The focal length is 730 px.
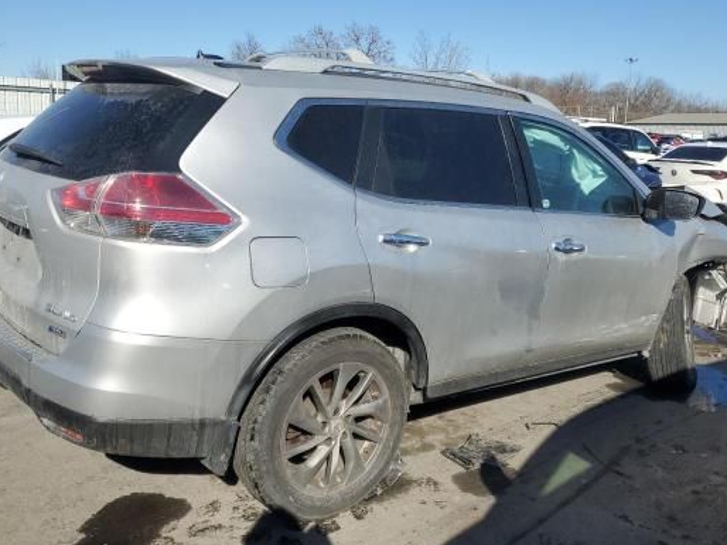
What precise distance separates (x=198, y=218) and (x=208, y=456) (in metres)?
0.90

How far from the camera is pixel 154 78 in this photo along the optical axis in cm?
291

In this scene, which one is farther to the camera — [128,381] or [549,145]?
[549,145]

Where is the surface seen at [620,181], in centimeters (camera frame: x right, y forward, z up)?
(147, 418, 52)

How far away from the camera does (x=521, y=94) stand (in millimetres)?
3982

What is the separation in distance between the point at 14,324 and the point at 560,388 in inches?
133

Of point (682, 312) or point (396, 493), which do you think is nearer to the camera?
point (396, 493)

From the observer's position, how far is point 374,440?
321 cm

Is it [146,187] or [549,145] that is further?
[549,145]

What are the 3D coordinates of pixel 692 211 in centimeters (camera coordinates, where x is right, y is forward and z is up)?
(191, 425, 35)

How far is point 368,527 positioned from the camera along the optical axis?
10.0ft

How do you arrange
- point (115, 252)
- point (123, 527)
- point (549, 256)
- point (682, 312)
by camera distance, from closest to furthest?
point (115, 252)
point (123, 527)
point (549, 256)
point (682, 312)

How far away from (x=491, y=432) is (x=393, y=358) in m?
1.20

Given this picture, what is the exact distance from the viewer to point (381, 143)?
10.4ft

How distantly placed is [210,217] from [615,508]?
2.23 metres

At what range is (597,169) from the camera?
13.5 feet

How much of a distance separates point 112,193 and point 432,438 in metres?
2.25

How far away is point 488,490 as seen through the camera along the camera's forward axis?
3.41 m

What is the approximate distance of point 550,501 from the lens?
11.0ft

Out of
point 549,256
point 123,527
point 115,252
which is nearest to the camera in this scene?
point 115,252

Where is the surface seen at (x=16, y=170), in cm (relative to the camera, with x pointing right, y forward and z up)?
(-146, 306, 43)

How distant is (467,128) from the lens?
3544 millimetres

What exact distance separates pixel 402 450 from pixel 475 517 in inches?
27.6
